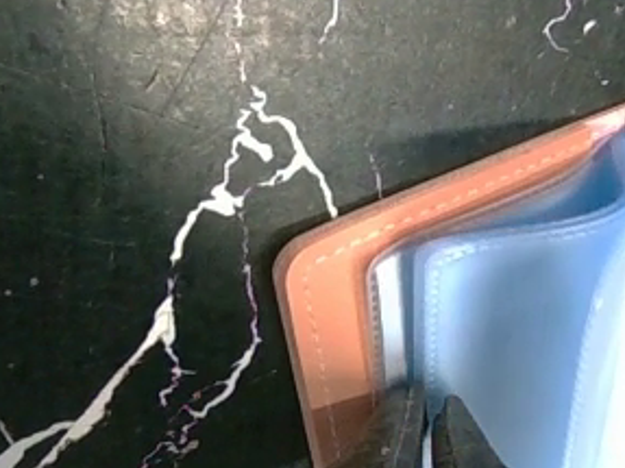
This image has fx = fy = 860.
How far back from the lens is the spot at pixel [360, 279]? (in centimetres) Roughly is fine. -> 13 cm
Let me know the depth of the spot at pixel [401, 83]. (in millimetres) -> 120 mm
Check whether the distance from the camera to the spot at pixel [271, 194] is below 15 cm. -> yep
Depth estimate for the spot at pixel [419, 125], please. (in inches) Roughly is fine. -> 5 in
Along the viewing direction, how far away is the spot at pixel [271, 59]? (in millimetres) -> 109 mm
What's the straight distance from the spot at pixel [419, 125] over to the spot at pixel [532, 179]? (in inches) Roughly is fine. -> 1 in
